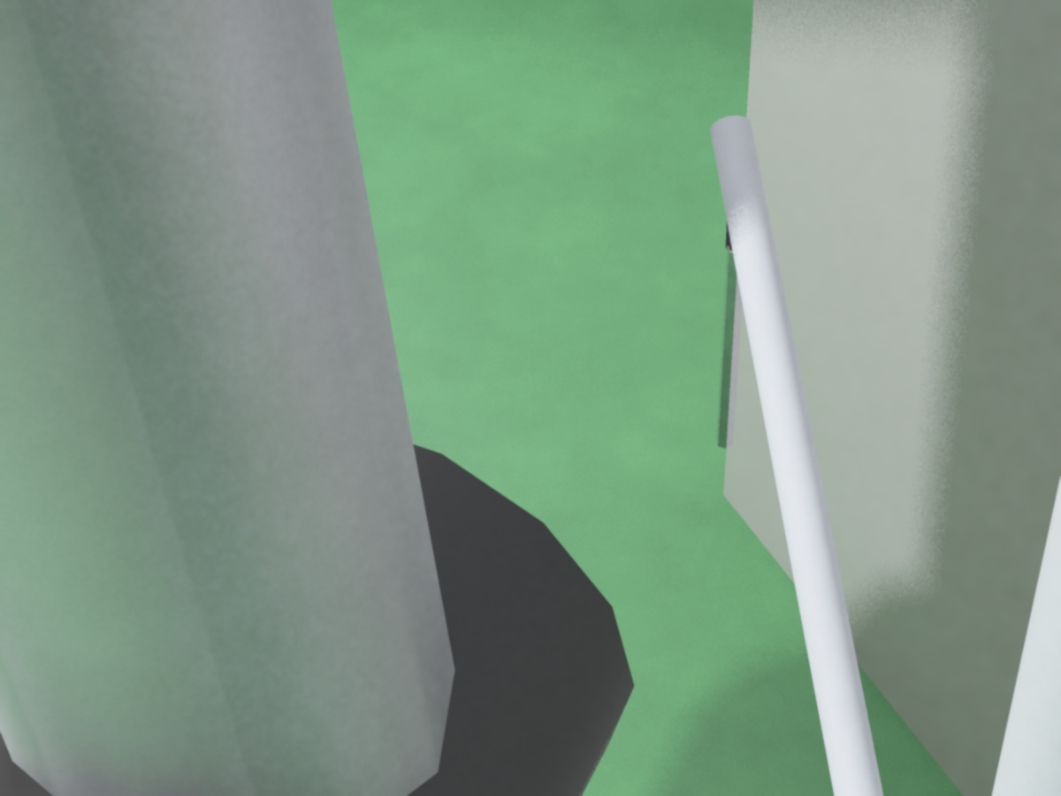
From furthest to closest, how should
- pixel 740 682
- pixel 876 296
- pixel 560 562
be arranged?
pixel 740 682 → pixel 876 296 → pixel 560 562

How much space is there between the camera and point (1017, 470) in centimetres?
57.9

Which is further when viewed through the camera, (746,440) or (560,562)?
(746,440)

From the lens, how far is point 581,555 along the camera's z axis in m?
0.739

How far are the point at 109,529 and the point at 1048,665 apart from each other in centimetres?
18.7

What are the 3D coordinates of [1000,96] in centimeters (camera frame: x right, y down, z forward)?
(10.5, -6.7, 52.5)

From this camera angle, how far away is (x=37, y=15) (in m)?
0.291

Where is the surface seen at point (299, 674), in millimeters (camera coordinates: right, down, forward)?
(-38, 45, 388)

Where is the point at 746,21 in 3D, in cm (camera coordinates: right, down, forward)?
(8.5, -14.7, 92.5)

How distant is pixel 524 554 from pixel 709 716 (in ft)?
0.805

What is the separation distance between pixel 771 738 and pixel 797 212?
0.520 feet

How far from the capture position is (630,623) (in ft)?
2.361

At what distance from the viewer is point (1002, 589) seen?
0.608 m

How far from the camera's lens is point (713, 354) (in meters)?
0.799

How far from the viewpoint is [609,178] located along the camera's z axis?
2.829 feet

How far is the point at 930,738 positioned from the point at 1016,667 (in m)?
0.071

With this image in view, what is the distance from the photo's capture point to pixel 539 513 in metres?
0.751

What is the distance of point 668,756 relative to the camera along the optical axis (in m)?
0.686

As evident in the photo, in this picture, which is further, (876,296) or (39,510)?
(876,296)

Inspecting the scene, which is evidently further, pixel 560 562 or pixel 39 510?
pixel 560 562

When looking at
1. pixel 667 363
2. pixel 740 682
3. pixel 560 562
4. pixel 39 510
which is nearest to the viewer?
pixel 39 510

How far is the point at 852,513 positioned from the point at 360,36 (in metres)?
0.344

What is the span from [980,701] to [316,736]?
29.1cm
